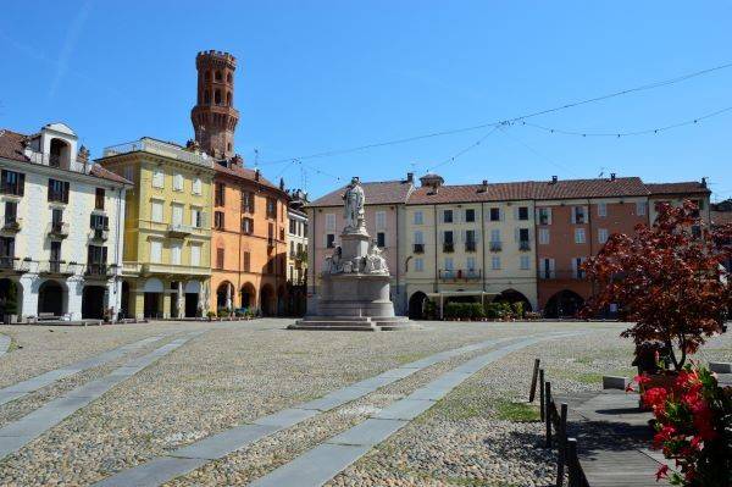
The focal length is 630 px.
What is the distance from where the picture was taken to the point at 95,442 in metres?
7.49

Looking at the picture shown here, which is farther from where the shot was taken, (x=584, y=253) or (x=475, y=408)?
(x=584, y=253)

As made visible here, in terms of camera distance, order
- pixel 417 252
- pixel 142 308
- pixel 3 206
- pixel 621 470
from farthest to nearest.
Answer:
pixel 417 252
pixel 142 308
pixel 3 206
pixel 621 470

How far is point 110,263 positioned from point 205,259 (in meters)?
9.86

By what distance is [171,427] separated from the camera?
8.27 metres

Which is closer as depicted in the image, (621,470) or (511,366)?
(621,470)

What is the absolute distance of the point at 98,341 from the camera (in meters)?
24.0

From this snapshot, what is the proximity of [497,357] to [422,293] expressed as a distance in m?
44.5

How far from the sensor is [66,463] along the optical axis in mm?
6551

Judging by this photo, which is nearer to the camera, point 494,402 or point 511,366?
point 494,402

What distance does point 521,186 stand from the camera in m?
63.3

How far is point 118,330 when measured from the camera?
33.0 m

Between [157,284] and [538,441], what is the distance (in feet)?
166

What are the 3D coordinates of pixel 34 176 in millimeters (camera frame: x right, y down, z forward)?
(-23851, -4832, 45250)

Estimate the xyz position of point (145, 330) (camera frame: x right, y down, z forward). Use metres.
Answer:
(-11.50, 4.52, 32.81)

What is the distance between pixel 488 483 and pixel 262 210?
62376mm

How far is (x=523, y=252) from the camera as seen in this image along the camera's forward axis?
60.0 metres

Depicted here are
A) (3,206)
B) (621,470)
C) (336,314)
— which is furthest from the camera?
(3,206)

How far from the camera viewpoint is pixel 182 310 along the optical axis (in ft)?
182

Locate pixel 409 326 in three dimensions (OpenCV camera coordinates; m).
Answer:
(2.29, 4.39, 33.28)

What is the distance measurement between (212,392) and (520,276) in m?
51.7

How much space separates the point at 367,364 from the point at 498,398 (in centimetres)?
575

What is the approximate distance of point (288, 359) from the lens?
1723 cm
